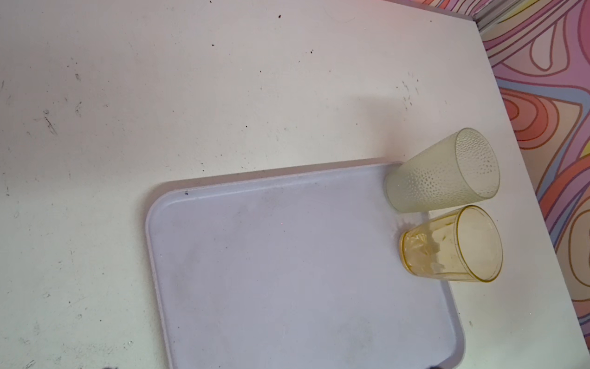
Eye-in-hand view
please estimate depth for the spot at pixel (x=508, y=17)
The depth is 0.751 m.
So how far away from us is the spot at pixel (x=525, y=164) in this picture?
Around 0.735 m.
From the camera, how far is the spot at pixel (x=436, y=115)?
I'd say 0.567 m.
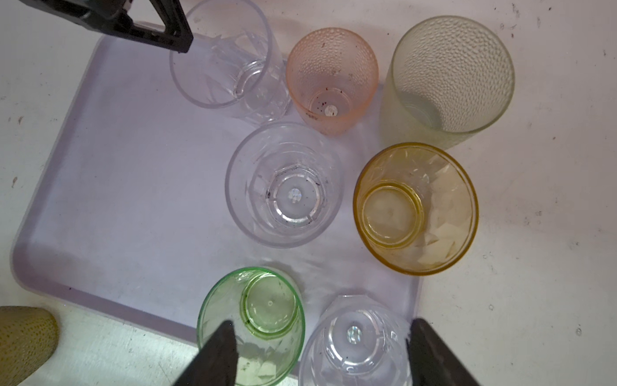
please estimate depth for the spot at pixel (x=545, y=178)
The depth is 0.284 m.
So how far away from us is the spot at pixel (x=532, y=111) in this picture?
Around 0.293 m.
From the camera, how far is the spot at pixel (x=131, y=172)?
I'd say 0.309 m.
